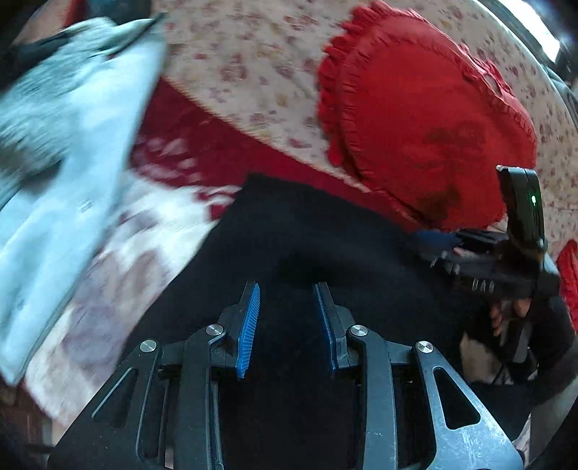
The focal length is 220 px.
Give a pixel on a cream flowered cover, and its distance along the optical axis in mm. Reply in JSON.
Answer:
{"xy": [253, 72], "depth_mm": 318}

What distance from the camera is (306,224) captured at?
192mm

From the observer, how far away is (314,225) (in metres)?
0.19

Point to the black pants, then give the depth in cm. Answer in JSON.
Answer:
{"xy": [307, 235], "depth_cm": 18.5}

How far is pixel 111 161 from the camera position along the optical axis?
160 millimetres

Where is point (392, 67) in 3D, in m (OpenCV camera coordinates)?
(0.133, -0.213, 0.195)

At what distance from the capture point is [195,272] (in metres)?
0.15

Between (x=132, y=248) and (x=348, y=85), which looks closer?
(x=132, y=248)

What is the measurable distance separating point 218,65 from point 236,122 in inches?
5.67

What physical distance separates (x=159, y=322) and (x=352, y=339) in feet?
0.40

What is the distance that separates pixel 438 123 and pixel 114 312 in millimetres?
399

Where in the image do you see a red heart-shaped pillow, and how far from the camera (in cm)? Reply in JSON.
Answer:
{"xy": [423, 119], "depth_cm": 21.8}

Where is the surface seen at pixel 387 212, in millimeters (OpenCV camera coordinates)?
(126, -32, 256)

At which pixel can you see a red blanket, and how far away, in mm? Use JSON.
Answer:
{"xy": [202, 145], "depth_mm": 243}

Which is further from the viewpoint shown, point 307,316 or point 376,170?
point 376,170

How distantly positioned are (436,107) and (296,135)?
0.24 m

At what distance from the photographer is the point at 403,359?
0.06 metres

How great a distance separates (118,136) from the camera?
164 mm

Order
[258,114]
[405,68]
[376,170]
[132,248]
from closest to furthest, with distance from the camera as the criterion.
[132,248] → [405,68] → [376,170] → [258,114]

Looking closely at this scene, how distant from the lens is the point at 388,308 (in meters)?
0.15

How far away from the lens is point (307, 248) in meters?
0.18
